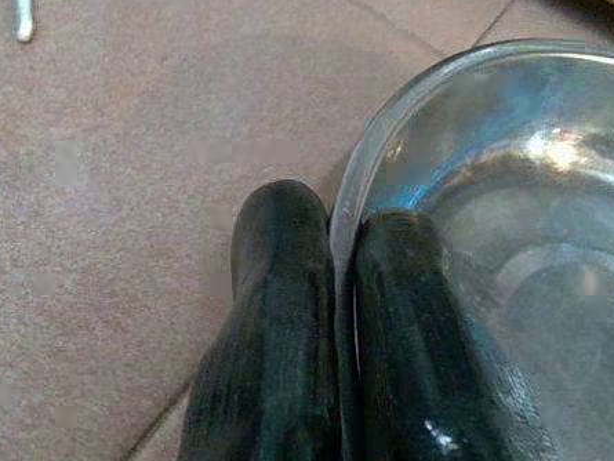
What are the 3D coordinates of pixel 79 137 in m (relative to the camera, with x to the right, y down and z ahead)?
(-0.061, -0.025, 0.145)

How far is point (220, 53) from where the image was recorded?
0.602 ft

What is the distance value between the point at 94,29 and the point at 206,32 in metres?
0.037

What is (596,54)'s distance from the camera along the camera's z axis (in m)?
0.148

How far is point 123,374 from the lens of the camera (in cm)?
11.3

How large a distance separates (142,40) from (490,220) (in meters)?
0.121

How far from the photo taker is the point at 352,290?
0.091 m

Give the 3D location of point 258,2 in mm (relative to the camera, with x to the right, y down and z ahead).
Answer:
(-19, -88, 208)

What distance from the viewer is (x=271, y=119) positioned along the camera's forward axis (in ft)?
0.562

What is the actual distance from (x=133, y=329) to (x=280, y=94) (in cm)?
9.4

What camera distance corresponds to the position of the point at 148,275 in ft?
0.419

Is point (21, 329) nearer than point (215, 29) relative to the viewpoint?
Yes

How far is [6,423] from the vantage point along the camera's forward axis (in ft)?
0.337

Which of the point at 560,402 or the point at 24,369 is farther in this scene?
the point at 560,402

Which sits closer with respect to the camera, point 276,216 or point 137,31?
point 276,216

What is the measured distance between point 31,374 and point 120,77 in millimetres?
91

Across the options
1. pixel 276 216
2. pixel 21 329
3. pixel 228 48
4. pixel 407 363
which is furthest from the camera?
pixel 228 48

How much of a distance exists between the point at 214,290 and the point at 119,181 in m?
0.039

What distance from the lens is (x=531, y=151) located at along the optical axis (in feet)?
0.542

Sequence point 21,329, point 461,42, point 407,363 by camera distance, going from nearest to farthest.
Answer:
point 407,363, point 21,329, point 461,42

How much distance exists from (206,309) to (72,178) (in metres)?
0.048

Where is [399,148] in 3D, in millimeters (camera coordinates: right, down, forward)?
(21, -19, 128)

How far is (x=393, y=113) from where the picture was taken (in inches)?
4.53
